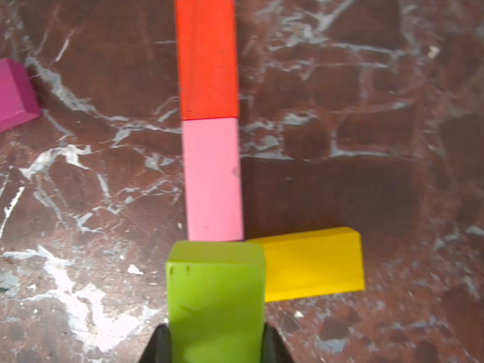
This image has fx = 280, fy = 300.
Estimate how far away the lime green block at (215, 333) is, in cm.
8.6
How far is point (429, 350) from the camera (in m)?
0.164
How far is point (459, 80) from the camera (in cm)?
15.8
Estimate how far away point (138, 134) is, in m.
0.163
